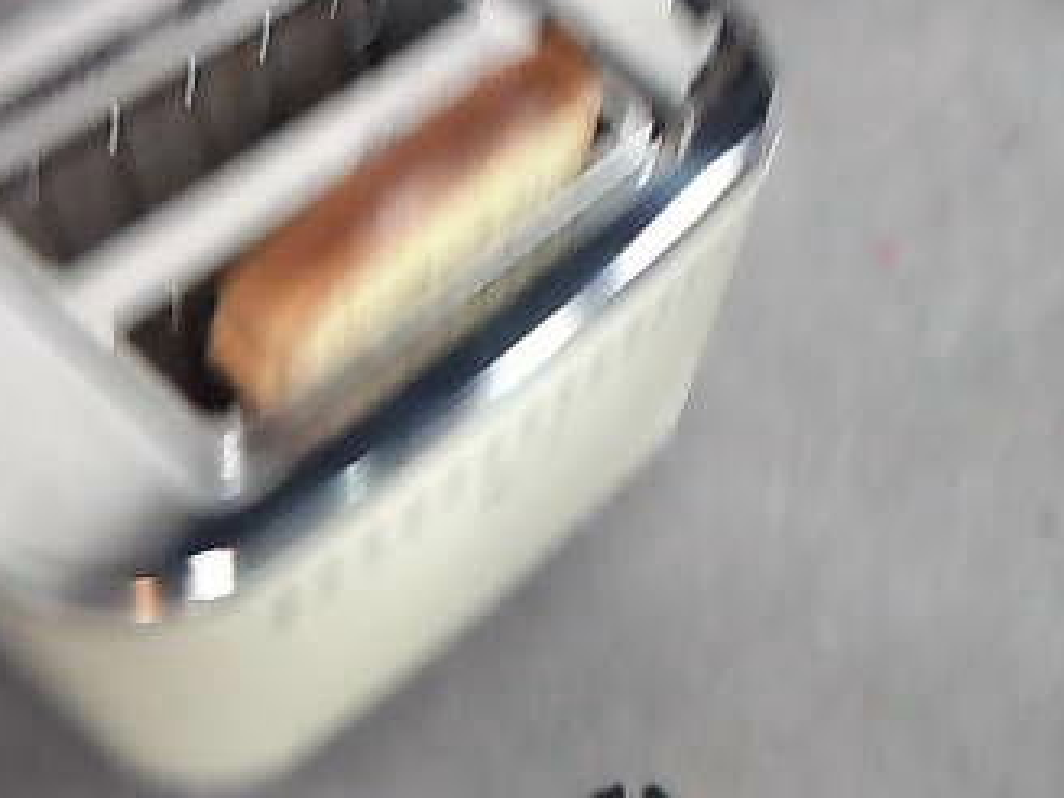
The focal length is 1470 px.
open gripper how much for the bread at (377, 248)? Roughly is fine. Don't use digits.

Thirty-five millimetres.

How far is the bread at (377, 248) from me, looking through this camera? Roughly is fine. Don't use digits.

Three hundred forty-one millimetres.

